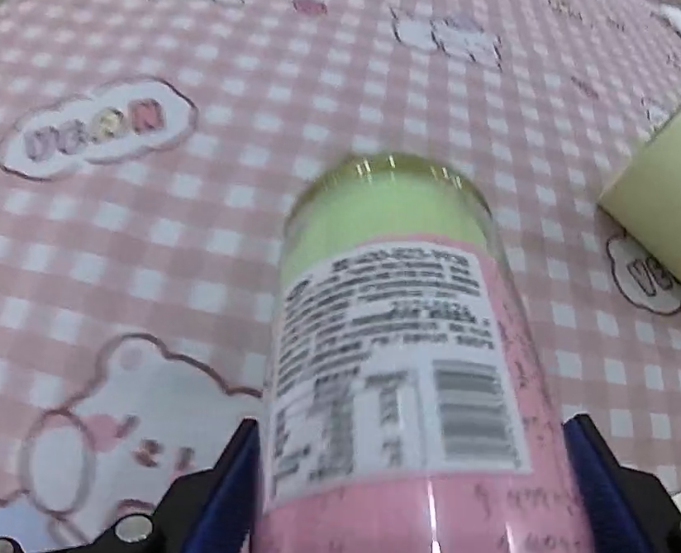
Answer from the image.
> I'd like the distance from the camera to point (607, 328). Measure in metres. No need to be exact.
0.21
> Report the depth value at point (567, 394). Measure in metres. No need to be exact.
0.19
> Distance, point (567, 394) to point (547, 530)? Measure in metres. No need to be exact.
0.13
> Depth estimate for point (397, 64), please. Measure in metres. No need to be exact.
0.29
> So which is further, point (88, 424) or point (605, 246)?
point (605, 246)
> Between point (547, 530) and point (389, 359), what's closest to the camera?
point (547, 530)
